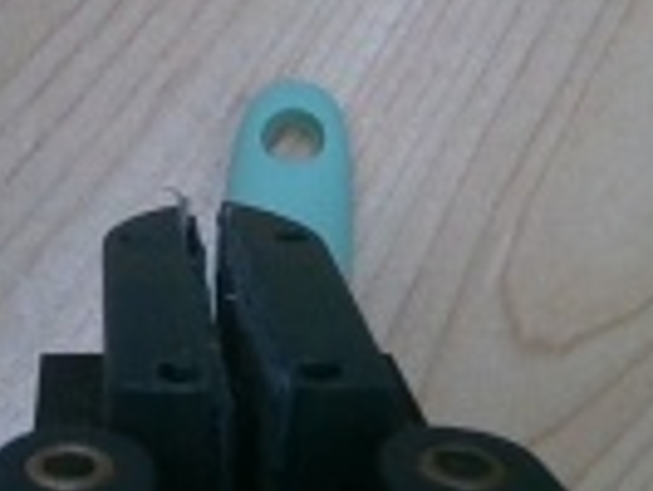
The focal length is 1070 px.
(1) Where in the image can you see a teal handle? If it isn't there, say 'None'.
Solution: <282, 169>
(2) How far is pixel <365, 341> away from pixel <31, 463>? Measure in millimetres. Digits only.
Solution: 28
